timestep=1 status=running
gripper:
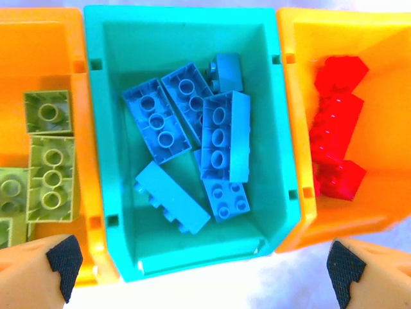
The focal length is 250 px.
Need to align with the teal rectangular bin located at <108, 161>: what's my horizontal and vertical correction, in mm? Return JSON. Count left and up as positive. {"left_mm": 53, "up_mm": 7}
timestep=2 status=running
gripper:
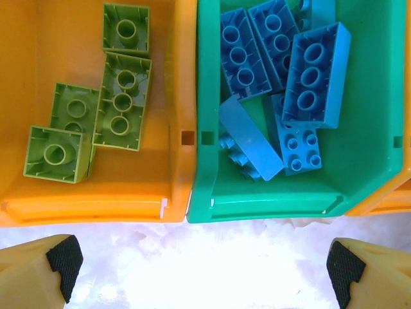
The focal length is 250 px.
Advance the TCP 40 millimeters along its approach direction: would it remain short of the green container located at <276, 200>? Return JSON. {"answer": true}
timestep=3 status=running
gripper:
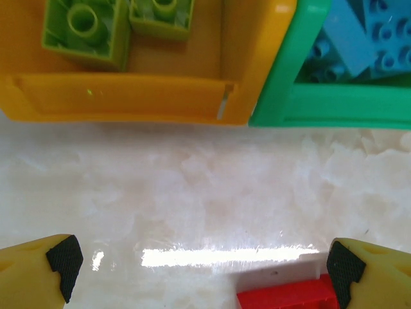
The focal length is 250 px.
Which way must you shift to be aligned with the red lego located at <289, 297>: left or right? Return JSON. {"answer": "right"}
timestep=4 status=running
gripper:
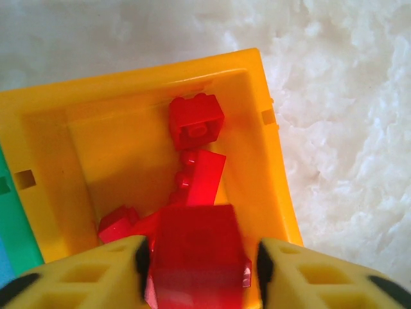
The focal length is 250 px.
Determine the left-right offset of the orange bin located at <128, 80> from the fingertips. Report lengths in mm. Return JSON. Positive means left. {"left_mm": 33}
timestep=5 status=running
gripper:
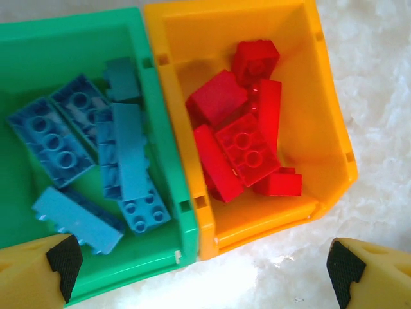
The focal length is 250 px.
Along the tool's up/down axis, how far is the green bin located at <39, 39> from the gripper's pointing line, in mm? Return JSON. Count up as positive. {"up_mm": 70}
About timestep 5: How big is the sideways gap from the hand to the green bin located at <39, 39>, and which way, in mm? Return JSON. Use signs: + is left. {"left_mm": 93}
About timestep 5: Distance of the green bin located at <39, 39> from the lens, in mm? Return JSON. {"answer_mm": 141}
